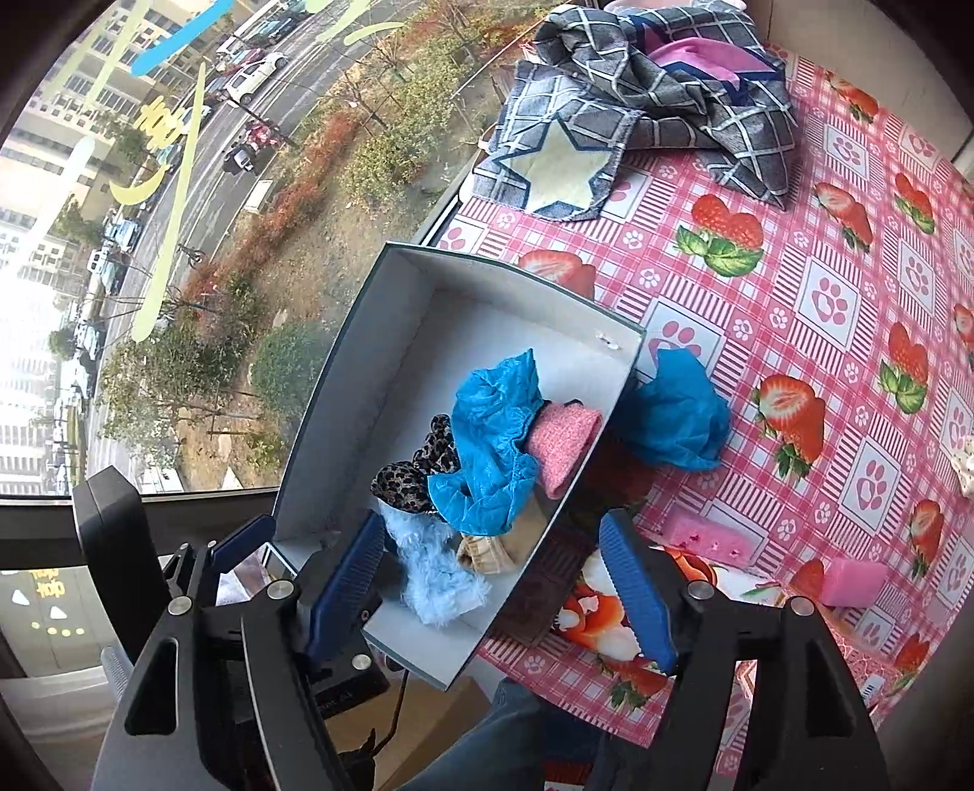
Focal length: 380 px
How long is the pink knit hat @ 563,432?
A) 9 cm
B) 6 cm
B) 6 cm
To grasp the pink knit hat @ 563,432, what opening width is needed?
4 cm.
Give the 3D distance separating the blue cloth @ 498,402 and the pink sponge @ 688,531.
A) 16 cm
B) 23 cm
A) 16 cm
